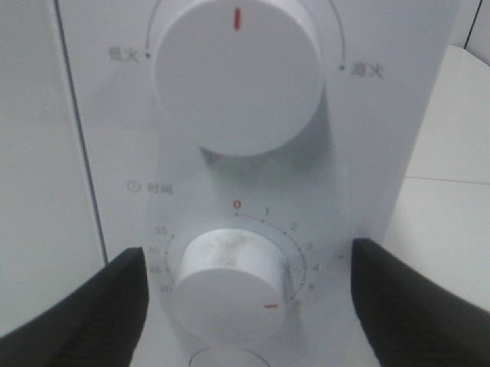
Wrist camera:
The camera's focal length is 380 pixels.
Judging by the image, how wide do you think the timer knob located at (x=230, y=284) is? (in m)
0.035
